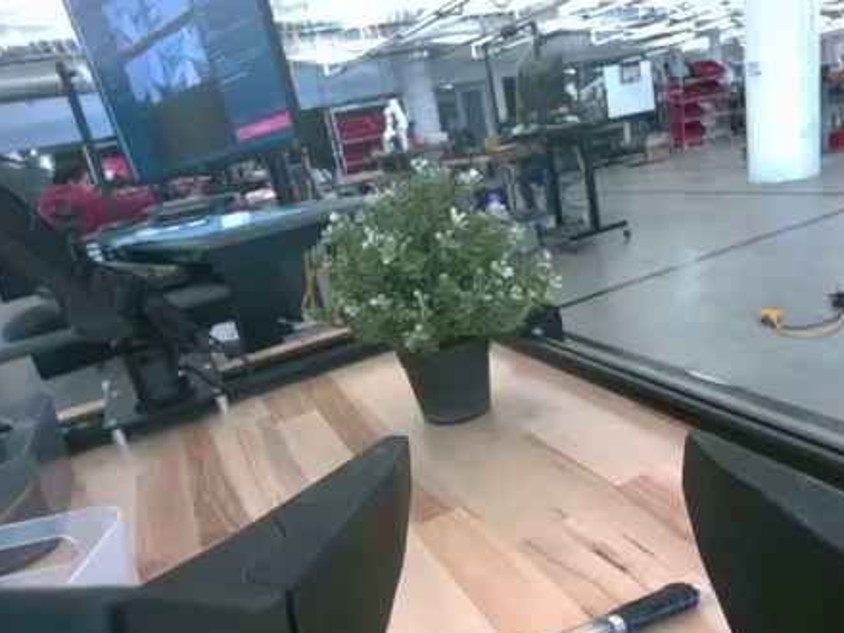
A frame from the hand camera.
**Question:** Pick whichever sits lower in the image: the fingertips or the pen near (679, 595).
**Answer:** In the image, the pen near (679, 595) appears lower than the fingertips.

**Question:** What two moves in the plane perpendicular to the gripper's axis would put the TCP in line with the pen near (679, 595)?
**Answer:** The alignment correction needed for the pen near (679, 595) in gripper coordinates is 8.7 cm right and 17.1 cm down.

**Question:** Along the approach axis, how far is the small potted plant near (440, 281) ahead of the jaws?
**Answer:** 36.0 cm from the fingertips.

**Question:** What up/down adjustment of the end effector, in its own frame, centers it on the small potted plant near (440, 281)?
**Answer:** For the arm to point straight at the small potted plant near (440, 281), its up/down shift in the tool frame is 6.2 cm down.

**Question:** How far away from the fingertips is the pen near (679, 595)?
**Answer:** I'd put it at 24.6 cm.

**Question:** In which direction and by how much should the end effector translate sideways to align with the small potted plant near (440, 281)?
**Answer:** 4.6 cm left to line up with the small potted plant near (440, 281).

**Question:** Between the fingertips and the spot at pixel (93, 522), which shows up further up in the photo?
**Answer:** In the photo, the fingertips appear further up.

